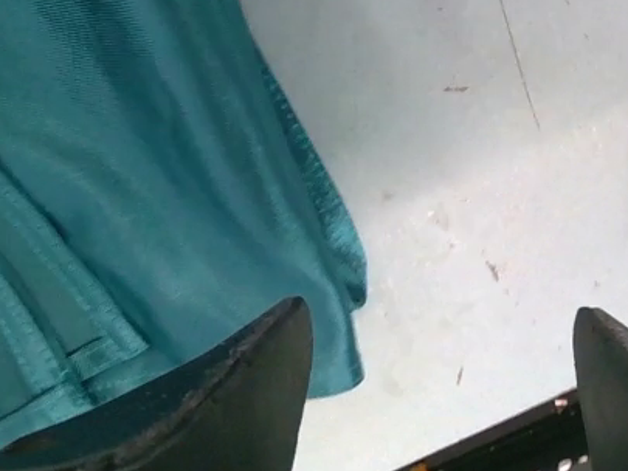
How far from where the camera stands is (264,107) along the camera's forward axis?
0.178 m

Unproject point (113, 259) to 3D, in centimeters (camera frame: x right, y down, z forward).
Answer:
(-5.2, 0.7, 19.3)

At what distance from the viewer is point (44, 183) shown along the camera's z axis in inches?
7.35

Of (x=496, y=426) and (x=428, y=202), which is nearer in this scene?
(x=428, y=202)

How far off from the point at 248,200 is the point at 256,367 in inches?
2.90

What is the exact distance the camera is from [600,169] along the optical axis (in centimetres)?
18.9

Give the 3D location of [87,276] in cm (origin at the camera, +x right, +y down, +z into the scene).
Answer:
(-6.0, 1.1, 19.7)

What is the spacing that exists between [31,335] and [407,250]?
0.107 meters

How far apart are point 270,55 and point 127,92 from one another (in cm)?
3.6

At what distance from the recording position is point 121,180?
185 millimetres

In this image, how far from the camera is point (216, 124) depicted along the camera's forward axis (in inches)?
6.96

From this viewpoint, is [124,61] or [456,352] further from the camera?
[456,352]

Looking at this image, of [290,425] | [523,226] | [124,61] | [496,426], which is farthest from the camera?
[496,426]

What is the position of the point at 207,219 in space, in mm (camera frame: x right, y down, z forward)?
(-27, -4, 184)

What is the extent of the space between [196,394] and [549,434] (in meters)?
0.172

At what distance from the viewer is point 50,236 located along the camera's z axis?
192 millimetres

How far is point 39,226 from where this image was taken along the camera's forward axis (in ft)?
0.626

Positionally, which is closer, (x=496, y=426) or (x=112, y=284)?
(x=112, y=284)

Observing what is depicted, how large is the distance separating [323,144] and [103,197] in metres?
0.059

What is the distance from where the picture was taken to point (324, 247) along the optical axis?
19.3 cm

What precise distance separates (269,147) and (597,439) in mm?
109

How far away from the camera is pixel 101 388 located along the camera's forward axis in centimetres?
21.1

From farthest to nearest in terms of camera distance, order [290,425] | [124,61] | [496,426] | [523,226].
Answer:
[496,426] → [523,226] → [124,61] → [290,425]
